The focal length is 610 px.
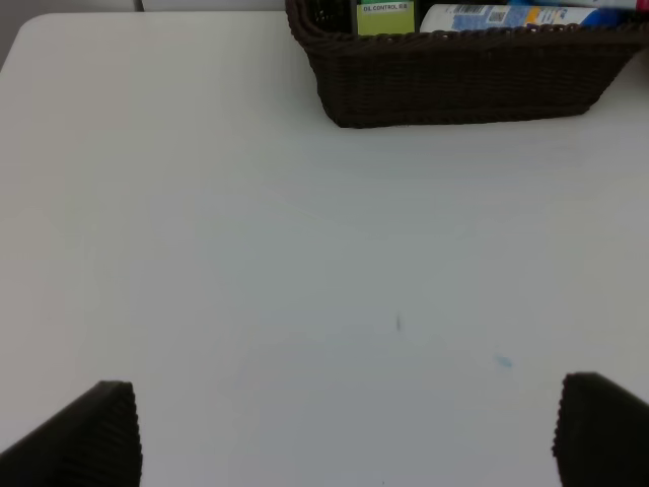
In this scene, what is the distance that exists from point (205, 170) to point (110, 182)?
8.1 centimetres

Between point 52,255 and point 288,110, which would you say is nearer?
point 52,255

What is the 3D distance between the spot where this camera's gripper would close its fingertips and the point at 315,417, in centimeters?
29.8

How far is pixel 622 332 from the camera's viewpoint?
1.493 feet

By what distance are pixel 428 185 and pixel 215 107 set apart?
22.1 centimetres

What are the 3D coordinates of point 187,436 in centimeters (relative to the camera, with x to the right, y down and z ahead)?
(-9.3, 12.2, 40.1)

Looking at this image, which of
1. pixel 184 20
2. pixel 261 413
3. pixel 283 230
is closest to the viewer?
pixel 261 413

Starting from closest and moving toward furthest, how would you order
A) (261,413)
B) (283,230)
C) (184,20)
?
(261,413) → (283,230) → (184,20)

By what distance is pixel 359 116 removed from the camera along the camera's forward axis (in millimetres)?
565

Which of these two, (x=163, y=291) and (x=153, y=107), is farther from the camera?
(x=153, y=107)

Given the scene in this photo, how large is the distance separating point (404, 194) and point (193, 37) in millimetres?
305

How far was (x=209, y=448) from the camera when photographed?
1.301ft

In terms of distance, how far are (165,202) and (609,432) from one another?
0.464 meters

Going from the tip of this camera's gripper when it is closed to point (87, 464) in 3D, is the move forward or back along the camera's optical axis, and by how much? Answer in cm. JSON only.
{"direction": "back", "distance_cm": 2.2}

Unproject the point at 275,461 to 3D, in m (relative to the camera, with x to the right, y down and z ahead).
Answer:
(-0.035, 0.136, 0.393)

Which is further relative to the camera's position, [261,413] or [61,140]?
[61,140]

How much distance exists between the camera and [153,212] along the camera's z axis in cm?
51.5

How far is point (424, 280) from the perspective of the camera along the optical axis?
477mm

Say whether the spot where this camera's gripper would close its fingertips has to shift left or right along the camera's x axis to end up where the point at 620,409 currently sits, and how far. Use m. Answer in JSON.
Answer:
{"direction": "right", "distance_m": 0.044}

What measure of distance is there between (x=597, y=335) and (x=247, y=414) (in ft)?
0.845

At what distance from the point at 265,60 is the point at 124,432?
0.573m

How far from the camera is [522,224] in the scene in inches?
20.20

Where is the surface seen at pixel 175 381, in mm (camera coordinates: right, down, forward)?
(-106, 92, 423)

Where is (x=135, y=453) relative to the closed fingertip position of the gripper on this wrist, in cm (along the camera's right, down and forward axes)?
(-4.2, 1.0, -0.2)

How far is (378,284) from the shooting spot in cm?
47.4

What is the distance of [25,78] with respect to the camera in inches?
24.15

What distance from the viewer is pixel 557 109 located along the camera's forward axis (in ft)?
1.888
